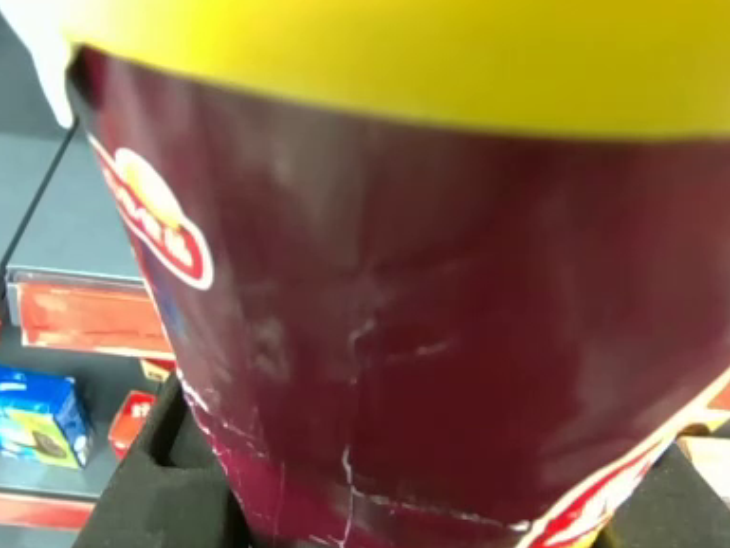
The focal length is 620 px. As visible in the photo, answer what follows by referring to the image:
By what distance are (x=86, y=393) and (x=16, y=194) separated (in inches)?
12.58

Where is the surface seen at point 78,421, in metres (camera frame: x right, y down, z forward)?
(-0.300, 0.155, 0.633)

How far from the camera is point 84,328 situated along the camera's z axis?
37.0 cm

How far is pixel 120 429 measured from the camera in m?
0.61

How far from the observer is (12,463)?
0.67 meters

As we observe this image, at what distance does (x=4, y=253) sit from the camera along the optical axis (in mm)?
383

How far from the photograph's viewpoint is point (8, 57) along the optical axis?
0.49 metres

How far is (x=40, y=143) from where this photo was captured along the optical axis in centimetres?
44.4

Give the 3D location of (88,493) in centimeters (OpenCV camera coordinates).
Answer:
(-30.2, 24.0, 65.5)

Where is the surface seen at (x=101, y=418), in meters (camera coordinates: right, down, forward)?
(-0.289, 0.158, 0.663)

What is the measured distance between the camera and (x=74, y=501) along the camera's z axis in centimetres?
65.3

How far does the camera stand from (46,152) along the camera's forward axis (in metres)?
0.44

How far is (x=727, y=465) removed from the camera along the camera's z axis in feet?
2.05
